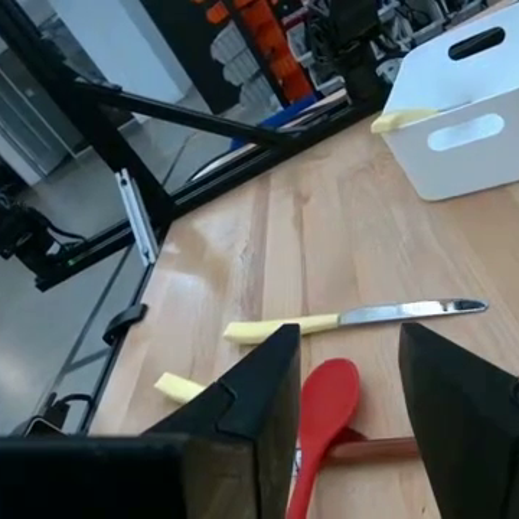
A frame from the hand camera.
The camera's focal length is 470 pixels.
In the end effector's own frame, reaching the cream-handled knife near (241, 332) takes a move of 6.5 centimeters to the left, 14.5 centimeters down and 26.5 centimeters forward.
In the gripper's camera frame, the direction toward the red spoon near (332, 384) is down.
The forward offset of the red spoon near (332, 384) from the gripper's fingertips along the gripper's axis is 15.7 centimeters.
